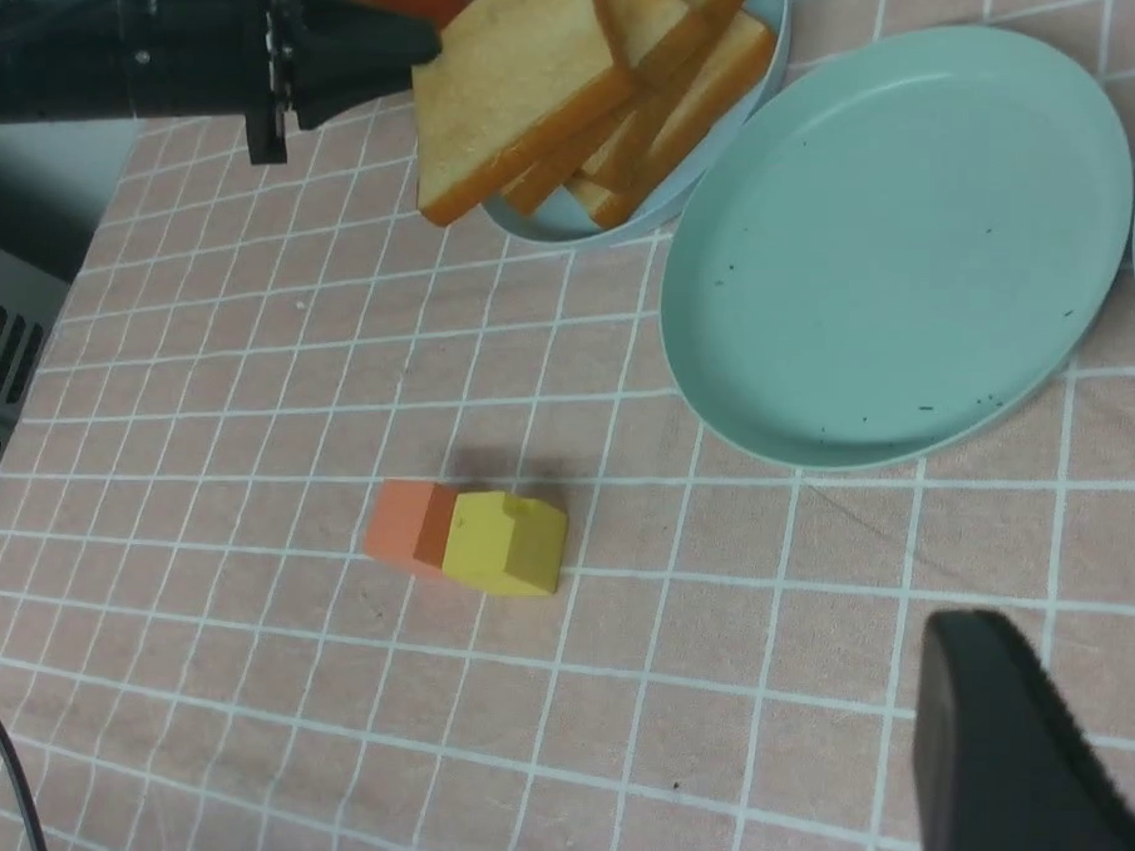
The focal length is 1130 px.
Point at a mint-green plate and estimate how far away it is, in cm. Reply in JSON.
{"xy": [894, 251], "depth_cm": 44.1}
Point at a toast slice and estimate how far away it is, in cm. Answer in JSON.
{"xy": [527, 78], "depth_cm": 50.8}
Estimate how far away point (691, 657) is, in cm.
42.5
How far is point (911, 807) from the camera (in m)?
0.359
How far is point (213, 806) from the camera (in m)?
0.545
